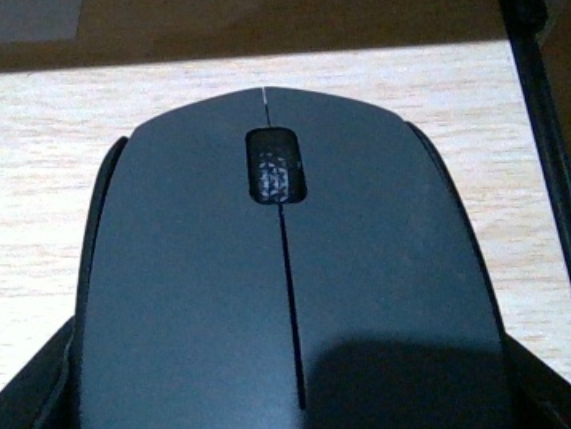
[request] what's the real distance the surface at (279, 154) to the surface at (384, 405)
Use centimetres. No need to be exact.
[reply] about 4 centimetres
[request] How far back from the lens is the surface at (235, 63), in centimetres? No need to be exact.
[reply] about 20 centimetres
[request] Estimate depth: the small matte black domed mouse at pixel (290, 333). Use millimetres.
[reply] about 81 millimetres
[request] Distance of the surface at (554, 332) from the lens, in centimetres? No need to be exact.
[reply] about 16 centimetres
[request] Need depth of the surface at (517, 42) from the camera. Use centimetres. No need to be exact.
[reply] about 20 centimetres
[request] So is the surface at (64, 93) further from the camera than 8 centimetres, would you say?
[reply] yes
